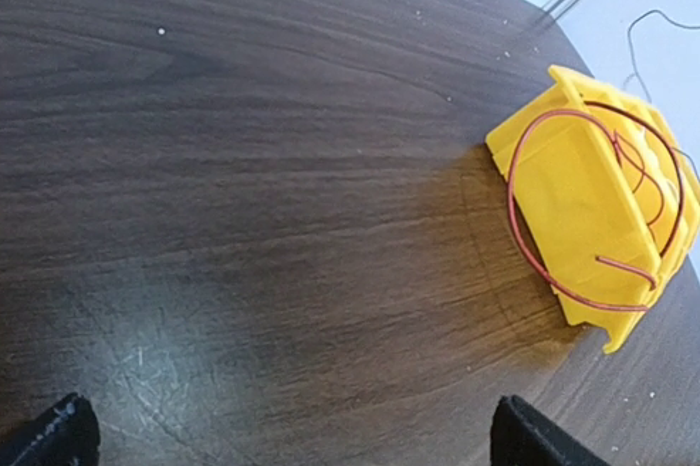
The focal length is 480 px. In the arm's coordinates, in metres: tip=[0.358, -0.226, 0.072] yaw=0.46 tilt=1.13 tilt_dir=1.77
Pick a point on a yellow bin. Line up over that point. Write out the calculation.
Yellow bin: at (612, 237)
Going straight down, the gripper lands at: (202, 446)
Error right in the picture ≈ 0.219 m
Error up in the picture ≈ 0.106 m
Picture right, in the arm's axes = (cos(yaw), sin(yaw)) = (cos(0.46), sin(0.46)) = (0.896, 0.444)
Picture up, in the arm's axes = (-sin(yaw), cos(yaw)) = (-0.444, 0.896)
Move = error right · picture right + error up · picture up = 0.219 · (0.896, 0.444) + 0.106 · (-0.444, 0.896) = (0.149, 0.192) m
Target = tip + move = (0.358, -0.226) + (0.149, 0.192) = (0.507, -0.034) m
Length of the move = √(0.149² + 0.192²) = 0.243 m
Lined up already (within 0.02 m)? 0.243 ≥ 0.02, so no
